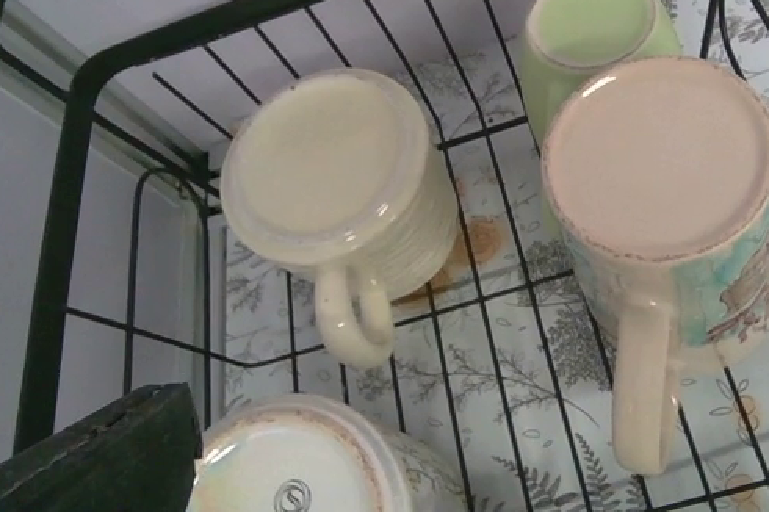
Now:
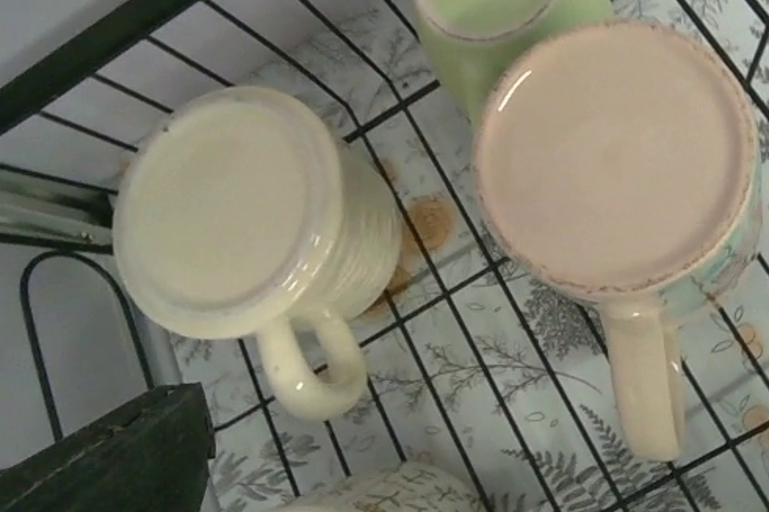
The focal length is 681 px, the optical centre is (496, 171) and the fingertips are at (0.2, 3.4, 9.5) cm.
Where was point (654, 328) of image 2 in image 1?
[663, 319]
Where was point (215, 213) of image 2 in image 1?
[313, 161]
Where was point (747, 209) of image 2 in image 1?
[762, 217]
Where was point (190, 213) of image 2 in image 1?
[293, 156]
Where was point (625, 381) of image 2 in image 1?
[625, 377]
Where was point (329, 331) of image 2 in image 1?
[371, 299]
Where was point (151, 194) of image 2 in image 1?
[265, 134]
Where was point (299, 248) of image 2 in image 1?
[369, 209]
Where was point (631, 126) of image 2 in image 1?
[680, 136]
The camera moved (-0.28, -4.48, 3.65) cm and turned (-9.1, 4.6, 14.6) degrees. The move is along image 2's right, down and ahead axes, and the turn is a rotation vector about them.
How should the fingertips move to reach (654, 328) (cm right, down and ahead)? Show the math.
In image 1: (663, 319)
Lens distortion: small
Corrected for the turn = (663, 319) rotated by (9.1, -4.6, -14.6) degrees = (621, 170)
Disparity in y = 170 − 328 = -158 px
Pixels from centre = 170 − 171 = -1 px
Depth = (focal length × move down − pixels from centre × move ahead) ÷ disparity = (681 × (-4.48) − (-1) × 3.65) ÷ (-158) = (-3050.88 − (-3.65)) ÷ (-158) = -3047.23 ÷ (-158) = 19.3 cm
Right of the camera = (x − centre x) × depth ÷ focal length = (654 − 496) × 19.3 ÷ 681 = 4.5 cm
Down from the camera = (y − centre y) × depth ÷ focal length = (328 − 171) × 19.3 ÷ 681 = 4.4 cm
From the fingertips = (right, down, depth) − fingertips = (4.5, 4.4, 19.3) − (0.2, 3.4, 9.5) = (4.3, 1.0, 9.8) cm
Between the fingers? no
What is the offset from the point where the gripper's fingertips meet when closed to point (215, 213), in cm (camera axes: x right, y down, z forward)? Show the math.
In image 1: (313, 161)
Lens distortion: small
Corrected for the turn = (313, 161) rotated by (9.1, -4.6, -14.6) degrees = (241, 107)
Disparity in y = 107 − 213 = -106 px
Pixels from centre = 107 − 171 = -64 px
Depth = (focal length × move down − pixels from centre × move ahead) ÷ disparity = (681 × (-4.48) − (-64) × 3.65) ÷ (-106) = (-3050.88 − (-233.6)) ÷ (-106) = -2817.28 ÷ (-106) = 26.6 cm
Right of the camera = (x − centre x) × depth ÷ focal length = (215 − 496) × 26.6 ÷ 681 = -11.0 cm
Down from the camera = (y − centre y) × depth ÷ focal length = (213 − 171) × 26.6 ÷ 681 = 1.6 cm
From the fingertips = (right, down, depth) − fingertips = (-11.0, 1.6, 26.6) − (0.2, 3.4, 9.5) = (-11.2, -1.8, 17.1) cm
Between the fingers? no
